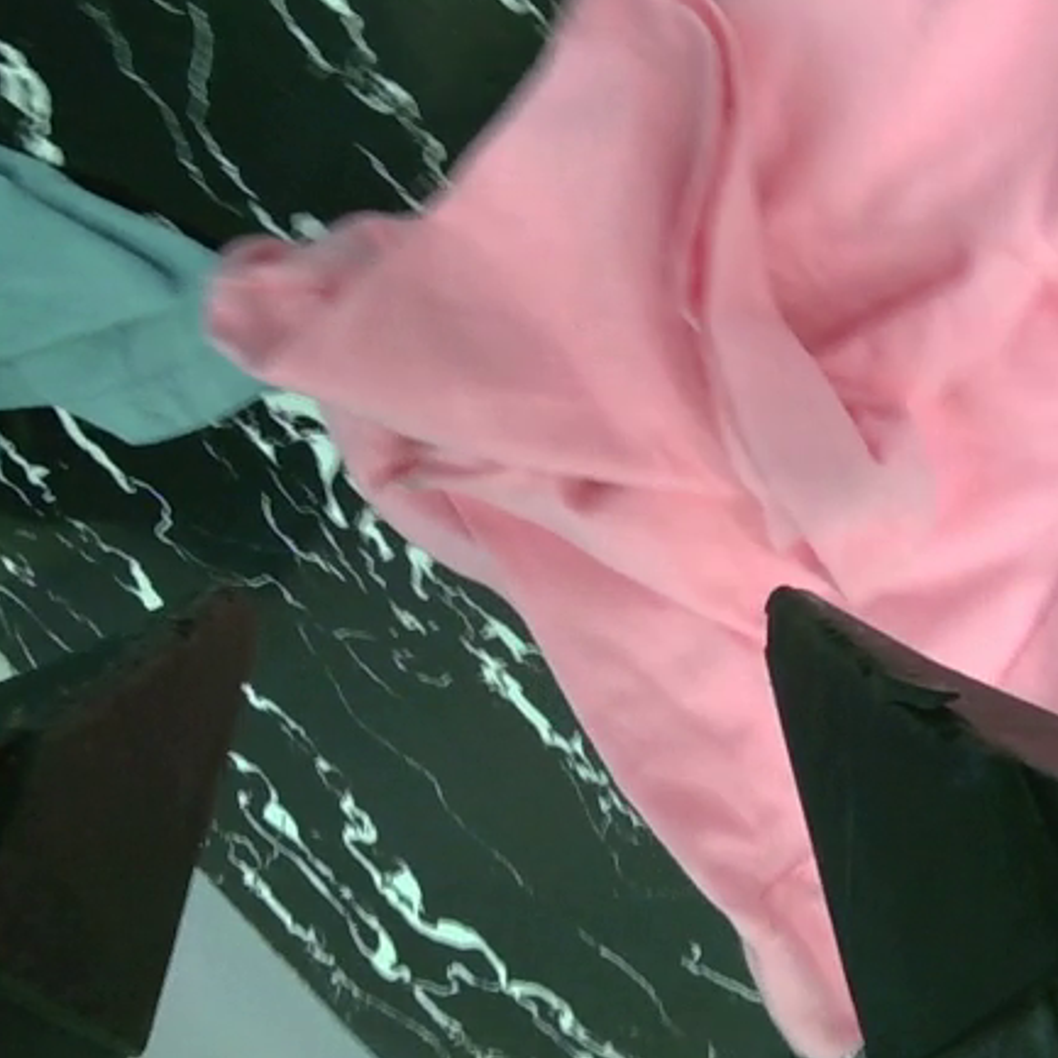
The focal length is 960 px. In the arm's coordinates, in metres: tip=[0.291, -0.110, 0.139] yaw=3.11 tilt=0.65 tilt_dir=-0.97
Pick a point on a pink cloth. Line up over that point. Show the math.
Pink cloth: at (861, 272)
Going straight down, the gripper lands at: (669, 445)
Offset right in the picture ~ 0.037 m
Offset up in the picture ~ 0.041 m
Picture right, in the arm's axes = (cos(yaw), sin(yaw)) = (cos(3.11), sin(3.11)) = (-1.000, 0.032)
Picture up, in the arm's axes = (-sin(yaw), cos(yaw)) = (-0.032, -1.000)
Move = offset right * picture right + offset up * picture up = 0.037 * (-1.000, 0.032) + 0.041 * (-0.032, -1.000) = (-0.038, -0.040) m
Target = tip + move = (0.291, -0.110) + (-0.038, -0.040) = (0.253, -0.150) m
Distance to move = sqrt((-0.038)**2 + (-0.040)**2) = 0.055 m
Lined up before moving (within 0.02 m)? 0.055 >= 0.02, so no
